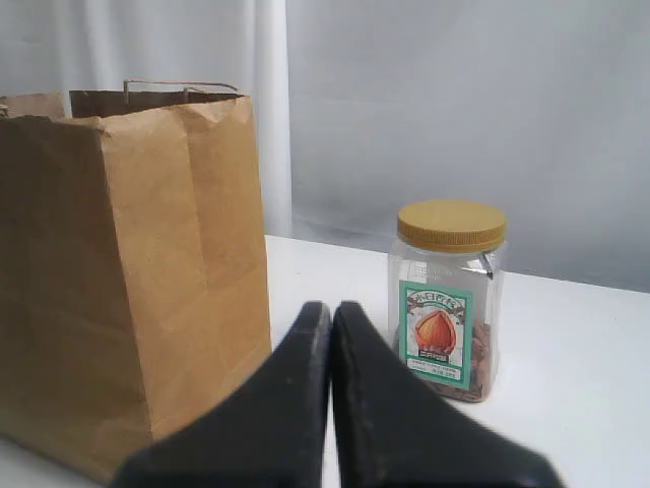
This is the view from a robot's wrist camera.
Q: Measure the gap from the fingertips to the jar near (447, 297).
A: 0.320 metres
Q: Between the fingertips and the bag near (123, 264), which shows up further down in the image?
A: the fingertips
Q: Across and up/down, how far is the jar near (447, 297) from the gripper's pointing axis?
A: 0.105 metres right; 0.131 metres down
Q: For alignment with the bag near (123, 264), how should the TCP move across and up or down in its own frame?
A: 0.116 metres left; 0.051 metres down
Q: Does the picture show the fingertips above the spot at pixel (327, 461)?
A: yes
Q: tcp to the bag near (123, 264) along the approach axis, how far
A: 0.166 metres
